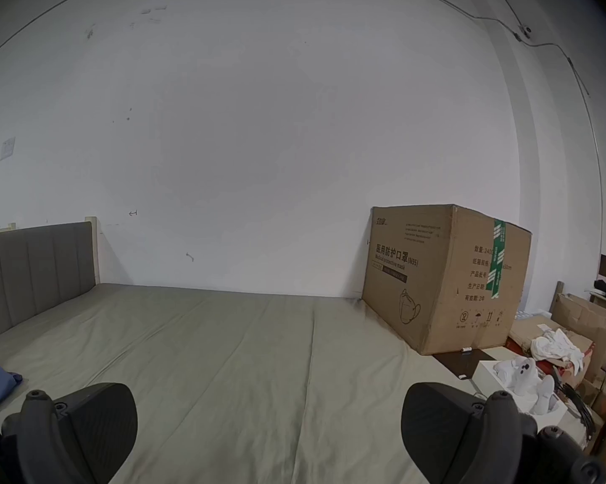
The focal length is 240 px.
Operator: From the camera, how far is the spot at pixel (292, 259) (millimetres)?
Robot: about 1199 mm
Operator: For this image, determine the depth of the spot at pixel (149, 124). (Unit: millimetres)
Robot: about 1001 mm
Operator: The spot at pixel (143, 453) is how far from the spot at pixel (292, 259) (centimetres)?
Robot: about 103.4 cm
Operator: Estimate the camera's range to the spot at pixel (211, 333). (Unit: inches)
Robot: about 26.6 in
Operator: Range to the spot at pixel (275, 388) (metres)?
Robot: about 0.466 m
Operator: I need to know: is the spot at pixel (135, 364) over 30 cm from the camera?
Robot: yes
